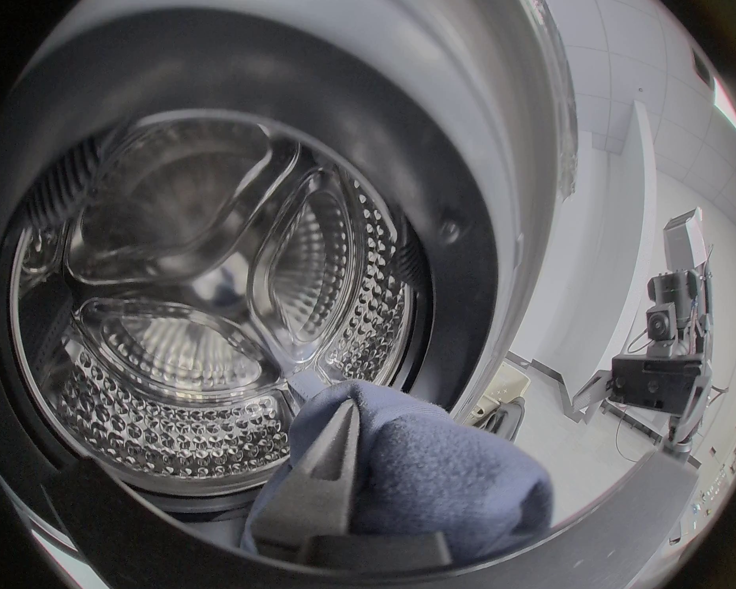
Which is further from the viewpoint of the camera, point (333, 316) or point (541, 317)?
point (541, 317)

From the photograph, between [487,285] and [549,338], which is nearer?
[487,285]

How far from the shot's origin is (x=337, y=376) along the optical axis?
409 millimetres

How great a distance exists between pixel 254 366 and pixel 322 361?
0.146 m

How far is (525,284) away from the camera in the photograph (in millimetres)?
155

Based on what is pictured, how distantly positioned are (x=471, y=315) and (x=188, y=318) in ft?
1.187

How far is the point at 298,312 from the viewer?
1.300 ft

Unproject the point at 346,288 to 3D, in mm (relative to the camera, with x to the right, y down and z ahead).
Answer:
(-44, -12, 419)

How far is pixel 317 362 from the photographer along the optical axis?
0.441m

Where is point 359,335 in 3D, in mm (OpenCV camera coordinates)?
(-17, 80, 393)

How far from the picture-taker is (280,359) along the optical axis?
0.386m

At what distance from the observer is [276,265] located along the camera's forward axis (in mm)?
330

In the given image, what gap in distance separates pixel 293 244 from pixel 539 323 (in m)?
2.500

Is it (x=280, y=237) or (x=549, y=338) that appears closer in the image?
(x=280, y=237)

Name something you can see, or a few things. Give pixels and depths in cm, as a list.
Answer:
- drum (185, 349): 25.9 cm

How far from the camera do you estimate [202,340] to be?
0.275 m

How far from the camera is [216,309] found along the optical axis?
273 mm

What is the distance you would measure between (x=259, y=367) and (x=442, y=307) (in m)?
0.372
